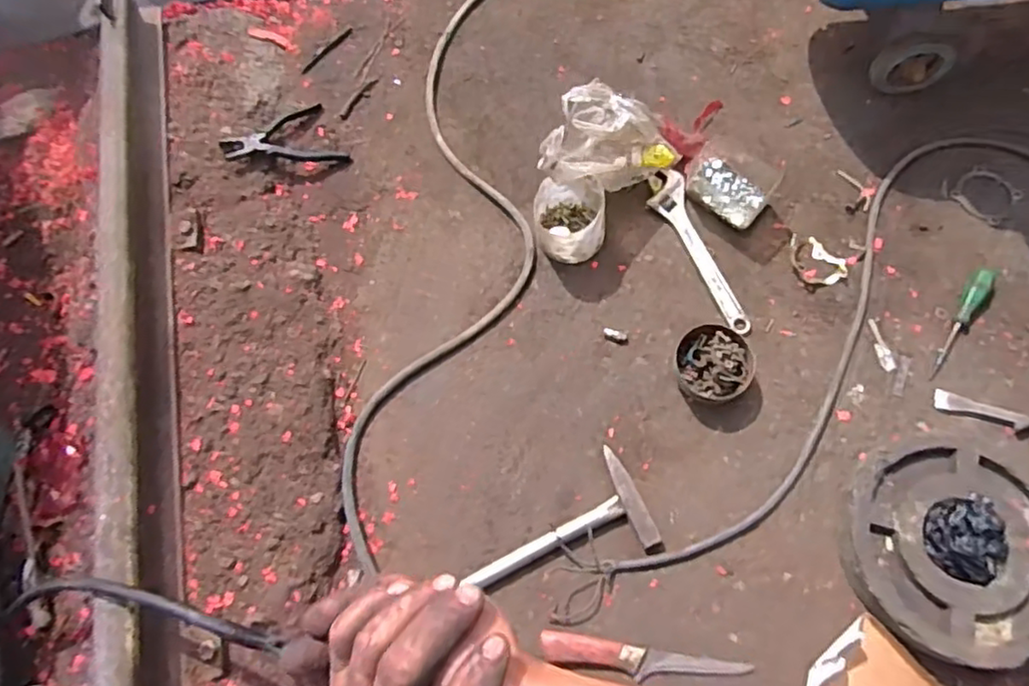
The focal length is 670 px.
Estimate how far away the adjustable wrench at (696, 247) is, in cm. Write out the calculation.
Edge pixels: (665, 171), (742, 336)
Real size parallel to the image plane ≈ 27.4 cm
Size in pixels = sqrt((742 - 665)^2 + (336 - 171)^2) = 182 px
Distance from the camera = focal length * real size / size in pixels = 670 * 27.4 / 182 = 100.9 cm
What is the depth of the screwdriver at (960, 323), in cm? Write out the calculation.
Edge pixels: (983, 268), (933, 378)
Real size parallel to the image plane ≈ 16.9 cm
Size in pixels = sqrt((983 - 933)^2 + (378 - 268)^2) = 121 px
Distance from the camera = focal length * real size / size in pixels = 670 * 16.9 / 121 = 93.6 cm
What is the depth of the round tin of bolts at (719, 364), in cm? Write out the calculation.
Edge pixels: (715, 324), (715, 405)
Real size parallel to the image plane ≈ 11.1 cm
Size in pixels = 405 - 324 = 81 px
Distance from the camera = focal length * real size / size in pixels = 670 * 11.1 / 81 = 91.8 cm
